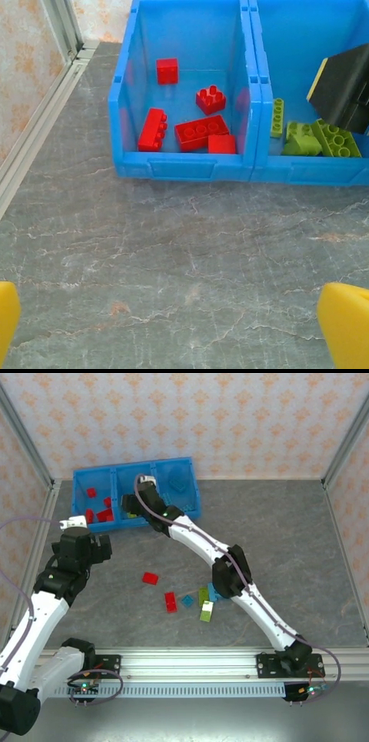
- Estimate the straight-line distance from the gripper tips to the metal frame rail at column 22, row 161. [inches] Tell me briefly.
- I estimate 15.0 inches.
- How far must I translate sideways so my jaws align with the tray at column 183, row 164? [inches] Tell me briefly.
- Looks like 0.6 inches right.
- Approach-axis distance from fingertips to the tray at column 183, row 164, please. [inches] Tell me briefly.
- Close to 9.4 inches.
